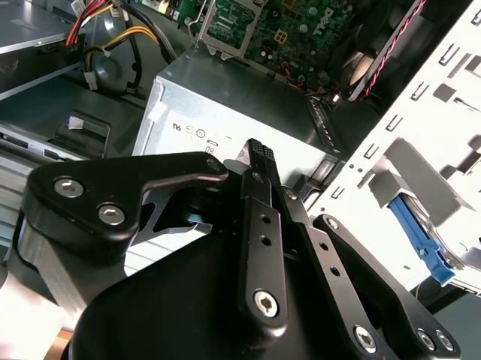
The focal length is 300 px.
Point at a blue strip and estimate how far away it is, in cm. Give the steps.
Position in the image: (425, 245)
Edges: (413, 246), (428, 236)
Span in the image = sqrt((428 - 413)**2 + (246 - 236)**2) = 18 px
Real span ~ 1.8 cm
Depth = focal length * real span / span in the image = 300 * 1.8 / 18 = 30.0 cm
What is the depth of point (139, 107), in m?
0.35
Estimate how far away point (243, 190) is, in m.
0.11
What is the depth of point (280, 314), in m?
0.06
